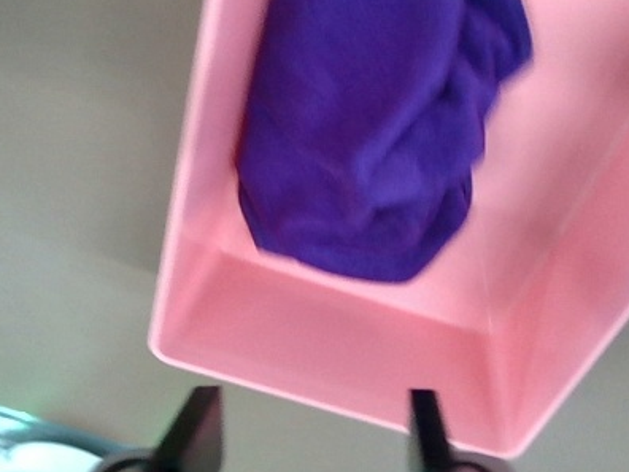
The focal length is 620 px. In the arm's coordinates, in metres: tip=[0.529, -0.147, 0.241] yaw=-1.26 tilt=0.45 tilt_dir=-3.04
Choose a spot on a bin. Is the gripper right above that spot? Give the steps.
Bin: at (326, 356)
Spot straight below the gripper: (373, 102)
Error right in the image ~ -0.029 m
Error up in the image ~ -0.179 m
Image right, in the arm's axes = (cos(yaw), sin(yaw)) = (cos(-1.26), sin(-1.26)) = (0.306, -0.952)
Image up, in the arm's axes = (-sin(yaw), cos(yaw)) = (0.952, 0.306)
Move = error right * image right + error up * image up = -0.029 * (0.306, -0.952) + (-0.179) * (0.952, 0.306) = (-0.179, -0.027) m
Goal = tip + move = (0.529, -0.147) + (-0.179, -0.027) = (0.350, -0.174) m
Length of the move = sqrt((-0.179)**2 + (-0.027)**2) = 0.181 m
Lined up (within 0.02 m)? 0.181 >= 0.02, so no
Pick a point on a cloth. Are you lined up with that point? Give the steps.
Cloth: at (372, 148)
Spot straight below the gripper: (373, 102)
Error right in the image ~ 0.001 m
Error up in the image ~ -0.028 m
Image right, in the arm's axes = (cos(yaw), sin(yaw)) = (cos(-1.26), sin(-1.26)) = (0.306, -0.952)
Image up, in the arm's axes = (-sin(yaw), cos(yaw)) = (0.952, 0.306)
Move = error right * image right + error up * image up = 0.001 * (0.306, -0.952) + (-0.028) * (0.952, 0.306) = (-0.026, -0.010) m
Goal = tip + move = (0.529, -0.147) + (-0.026, -0.010) = (0.503, -0.157) m
Length of the move = sqrt((-0.026)**2 + (-0.010)**2) = 0.028 m
Lined up (within 0.02 m)? 0.028 >= 0.02, so no
